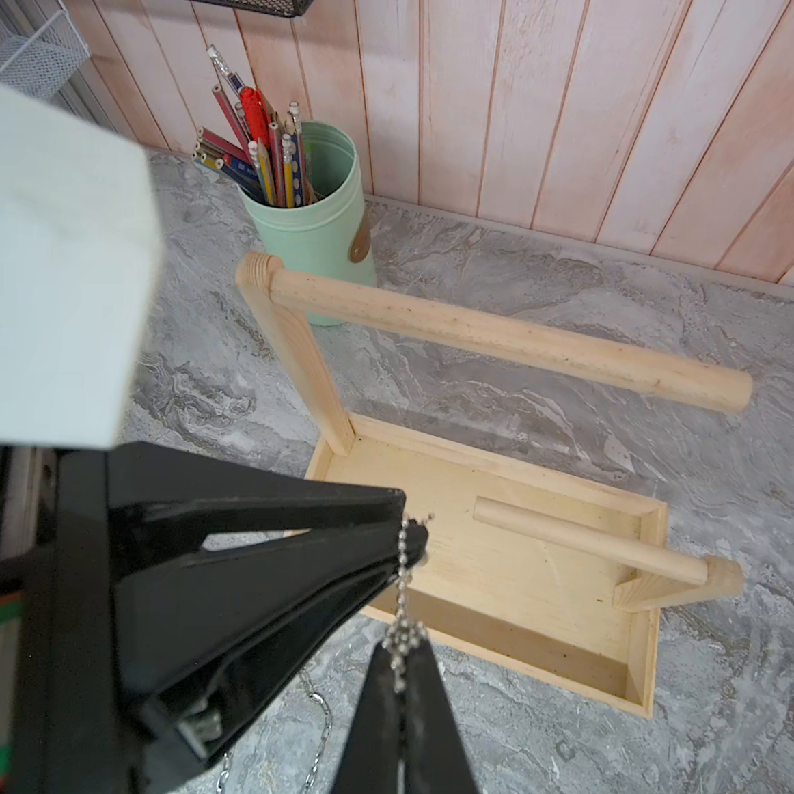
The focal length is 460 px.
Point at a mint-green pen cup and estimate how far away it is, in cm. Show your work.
Position in the image: (318, 234)
Edge pixels: (251, 216), (363, 200)
Size in pixels = sqrt((363 - 251)^2 + (216 - 200)^2) = 113 px
True size ≈ 9.6 cm
Depth = focal length * true size / size in pixels = 460 * 9.6 / 113 = 39.1 cm
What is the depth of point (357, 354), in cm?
50.2
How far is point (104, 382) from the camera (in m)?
0.054
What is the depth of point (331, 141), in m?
0.412
